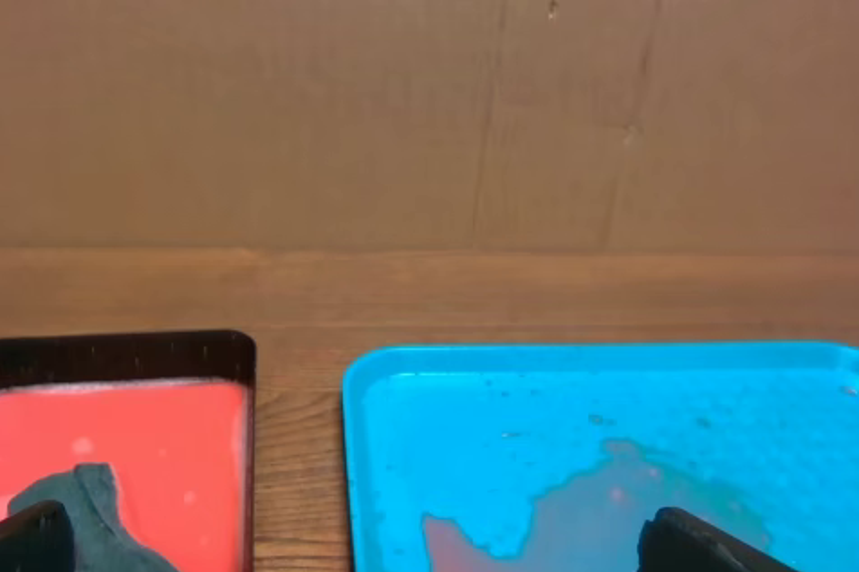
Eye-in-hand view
claw tip to the blue plate at (524, 448) distance:
11.1 in
